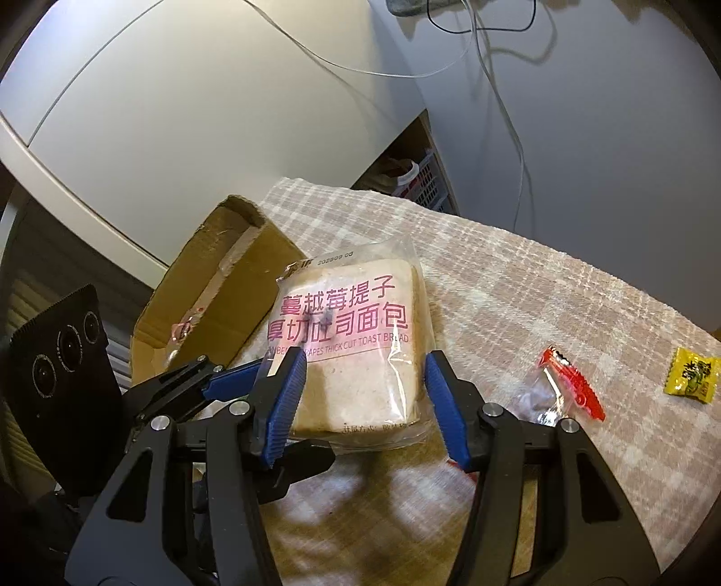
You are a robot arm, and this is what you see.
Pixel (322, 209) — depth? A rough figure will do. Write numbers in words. two hundred ninety-eight millimetres
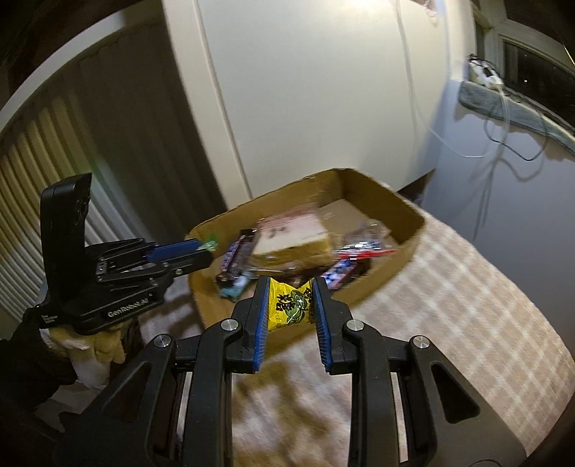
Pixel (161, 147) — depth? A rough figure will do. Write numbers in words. three hundred twenty-six millimetres
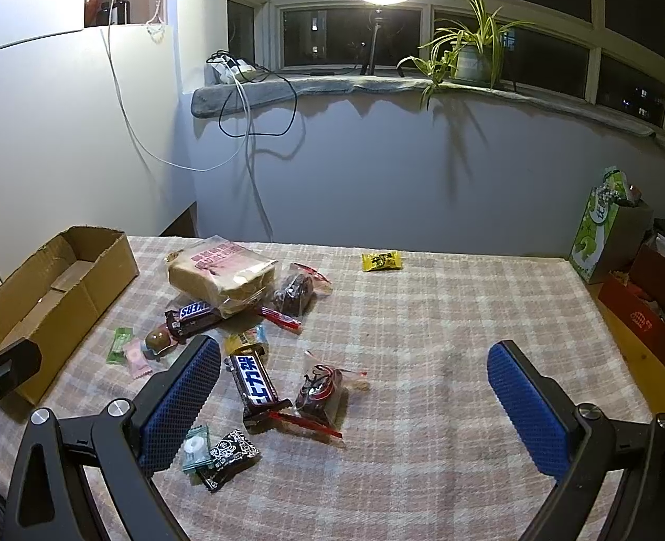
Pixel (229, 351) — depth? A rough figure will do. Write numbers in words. two hundred seventy-eight millimetres
